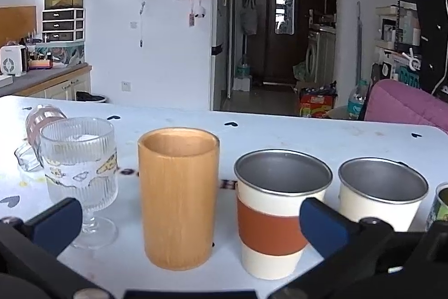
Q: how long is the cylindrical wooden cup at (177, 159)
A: 13.2 cm
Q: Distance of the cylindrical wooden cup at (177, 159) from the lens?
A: 25.3 cm
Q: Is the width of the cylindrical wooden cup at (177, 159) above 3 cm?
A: yes
